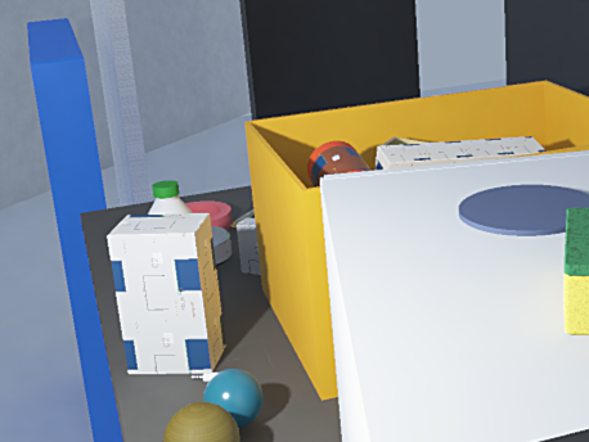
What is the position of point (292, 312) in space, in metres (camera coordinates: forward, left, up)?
(1.106, 0.002, -0.099)

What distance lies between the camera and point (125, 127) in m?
2.544

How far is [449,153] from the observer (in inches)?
44.01

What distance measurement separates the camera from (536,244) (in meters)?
0.639

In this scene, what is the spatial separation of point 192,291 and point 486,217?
45.6 centimetres

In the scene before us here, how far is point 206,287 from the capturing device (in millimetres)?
1082

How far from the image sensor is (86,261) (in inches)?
86.25

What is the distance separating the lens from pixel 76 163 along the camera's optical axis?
2.121 metres

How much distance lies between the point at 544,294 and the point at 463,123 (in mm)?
739

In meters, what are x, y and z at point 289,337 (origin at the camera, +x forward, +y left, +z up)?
(1.147, 0.005, -0.130)

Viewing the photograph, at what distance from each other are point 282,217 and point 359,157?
4.60 inches

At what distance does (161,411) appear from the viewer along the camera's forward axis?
1.031 metres

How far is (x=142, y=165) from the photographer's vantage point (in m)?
2.583

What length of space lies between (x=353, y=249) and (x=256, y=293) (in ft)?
2.086

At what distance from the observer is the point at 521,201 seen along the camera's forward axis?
0.708 m

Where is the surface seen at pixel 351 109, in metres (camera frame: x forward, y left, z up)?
(1.244, -0.070, 0.137)
